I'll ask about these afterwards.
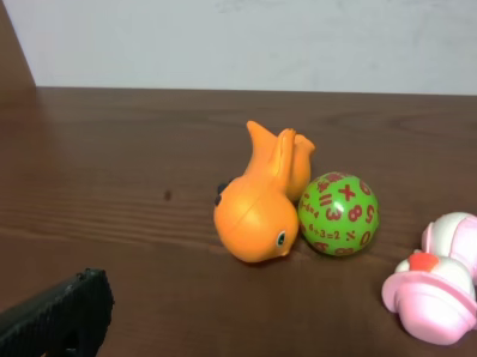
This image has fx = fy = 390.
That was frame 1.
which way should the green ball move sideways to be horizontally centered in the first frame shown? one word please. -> left
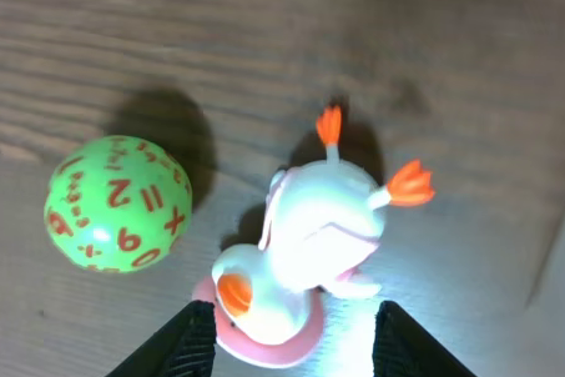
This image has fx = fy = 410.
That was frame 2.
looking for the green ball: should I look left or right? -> left
